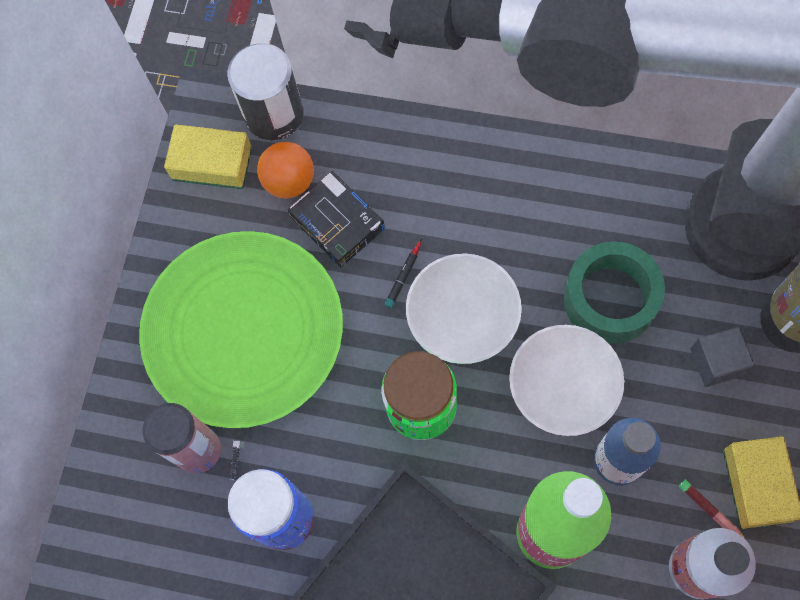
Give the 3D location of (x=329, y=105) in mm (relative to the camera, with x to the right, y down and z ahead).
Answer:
(-88, -242, 1307)

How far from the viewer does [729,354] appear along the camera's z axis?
3.726ft

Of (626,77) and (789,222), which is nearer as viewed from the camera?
(626,77)

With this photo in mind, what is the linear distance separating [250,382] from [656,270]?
0.475 meters

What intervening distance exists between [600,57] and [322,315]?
1.579ft

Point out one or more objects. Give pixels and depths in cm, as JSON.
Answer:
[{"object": "sponge", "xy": [208, 156], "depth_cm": 125.0}, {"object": "jar", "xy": [270, 509], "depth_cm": 100.4}]

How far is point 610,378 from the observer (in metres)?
1.162

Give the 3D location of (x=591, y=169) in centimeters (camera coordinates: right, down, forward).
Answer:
(23.0, -15.7, 126.2)

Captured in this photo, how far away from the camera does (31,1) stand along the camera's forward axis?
1072 millimetres

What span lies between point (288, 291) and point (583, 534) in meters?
0.478

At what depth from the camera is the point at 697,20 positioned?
2.798 ft

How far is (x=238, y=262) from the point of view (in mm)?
1239

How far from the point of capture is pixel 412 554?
1131 millimetres

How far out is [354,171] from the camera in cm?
127.7

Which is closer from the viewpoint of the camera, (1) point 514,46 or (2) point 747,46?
(2) point 747,46

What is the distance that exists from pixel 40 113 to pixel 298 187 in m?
0.294

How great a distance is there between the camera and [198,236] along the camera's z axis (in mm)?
1261

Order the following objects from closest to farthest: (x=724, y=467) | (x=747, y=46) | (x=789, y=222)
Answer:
1. (x=747, y=46)
2. (x=789, y=222)
3. (x=724, y=467)
